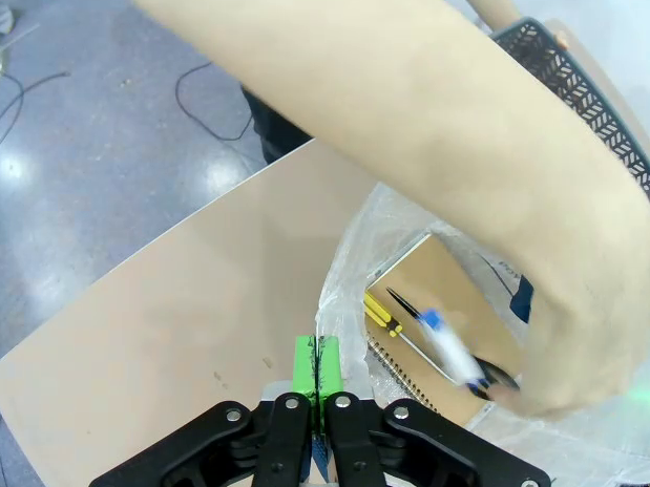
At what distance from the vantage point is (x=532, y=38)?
38.7cm

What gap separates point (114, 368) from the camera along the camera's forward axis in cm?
37.8

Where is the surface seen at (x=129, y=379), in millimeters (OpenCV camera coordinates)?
(-223, 155, 377)

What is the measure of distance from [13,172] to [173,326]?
150.1 centimetres

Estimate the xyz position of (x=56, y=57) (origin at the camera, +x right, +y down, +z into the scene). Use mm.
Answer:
(-1289, -911, 1350)

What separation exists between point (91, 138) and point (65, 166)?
0.518 feet

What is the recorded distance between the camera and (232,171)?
132.3 cm

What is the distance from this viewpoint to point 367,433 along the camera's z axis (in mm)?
91

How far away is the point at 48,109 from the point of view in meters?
1.299

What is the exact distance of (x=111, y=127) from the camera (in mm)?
1312

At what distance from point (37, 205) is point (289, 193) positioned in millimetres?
1366

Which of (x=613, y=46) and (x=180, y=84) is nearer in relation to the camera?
(x=613, y=46)

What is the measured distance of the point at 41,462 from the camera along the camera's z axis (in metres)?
0.336

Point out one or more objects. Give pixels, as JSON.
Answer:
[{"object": "pen", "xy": [444, 346]}]

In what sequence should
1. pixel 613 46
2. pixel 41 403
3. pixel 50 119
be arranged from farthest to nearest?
pixel 50 119 → pixel 613 46 → pixel 41 403

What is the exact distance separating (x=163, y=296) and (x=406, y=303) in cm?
27.3

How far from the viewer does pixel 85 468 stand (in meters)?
0.344
